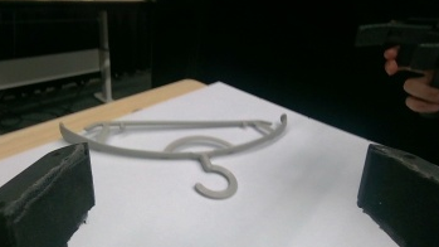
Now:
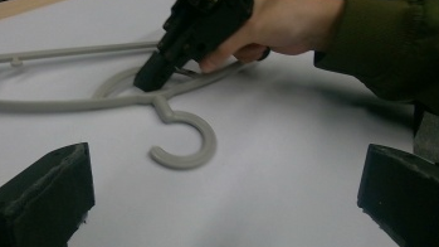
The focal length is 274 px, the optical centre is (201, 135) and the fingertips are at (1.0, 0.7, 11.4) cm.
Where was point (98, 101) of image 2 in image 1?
[166, 153]
